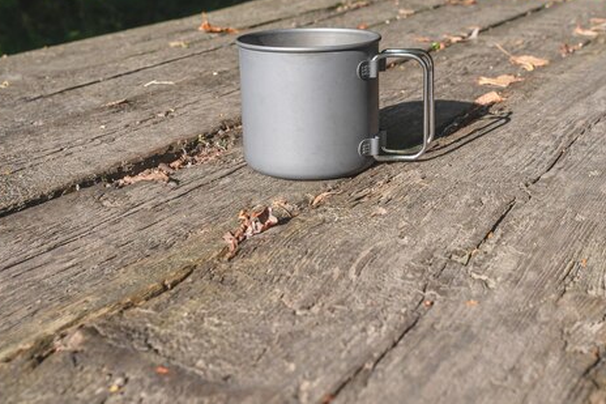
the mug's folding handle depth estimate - 79.4 centimeters
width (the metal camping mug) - 10.7 centimeters
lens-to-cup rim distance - 75.2 centimeters
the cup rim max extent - 8.3 centimeters
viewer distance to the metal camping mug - 76.0 centimeters
